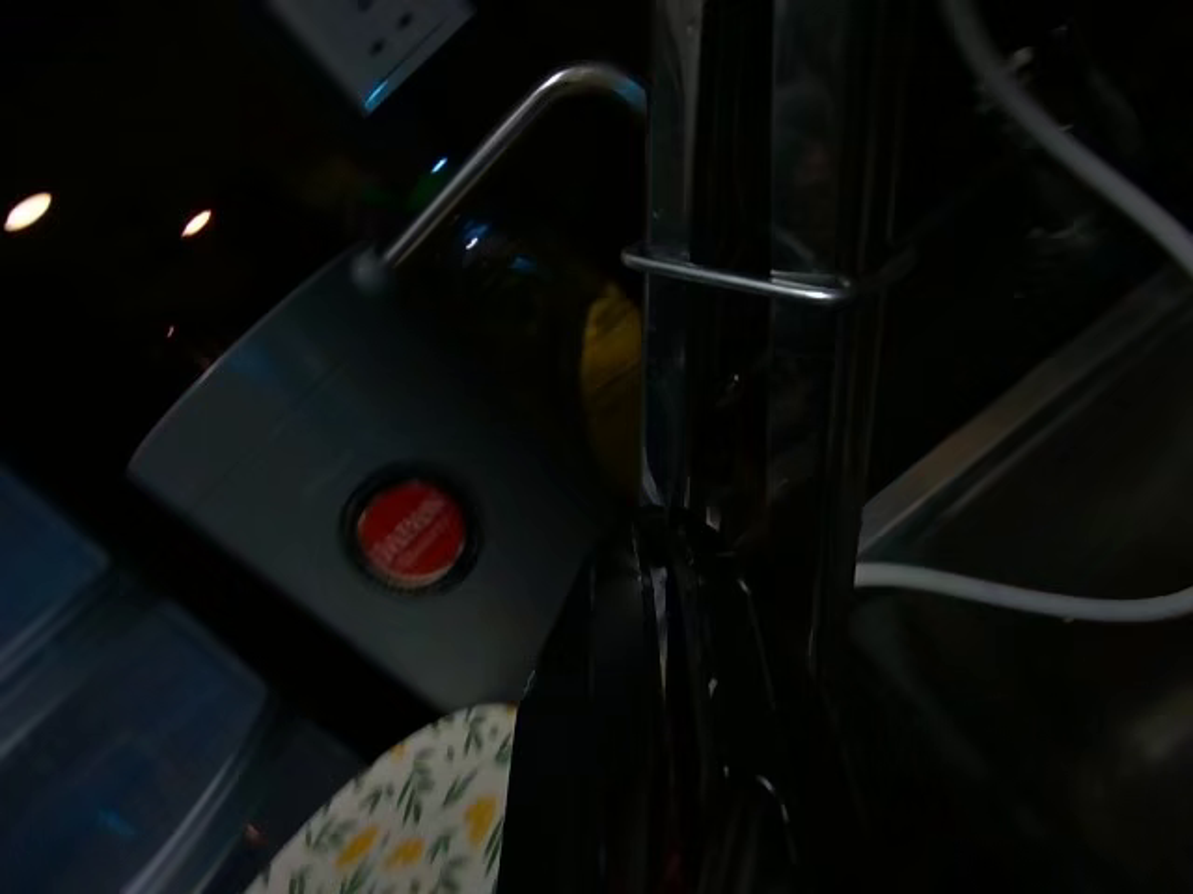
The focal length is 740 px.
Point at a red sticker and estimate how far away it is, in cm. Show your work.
Position in the image: (403, 529)
Endpoints: (364, 567), (460, 503)
Apparent size = √((460 - 364)² + (567 - 503)²) = 115 px
Real size ≈ 4.2 cm
Depth = focal length × real size / apparent size = 740 × 4.2 / 115 = 27.0 cm
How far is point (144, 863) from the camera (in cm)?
32.6
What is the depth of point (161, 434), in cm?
25.3
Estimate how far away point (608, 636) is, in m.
0.08
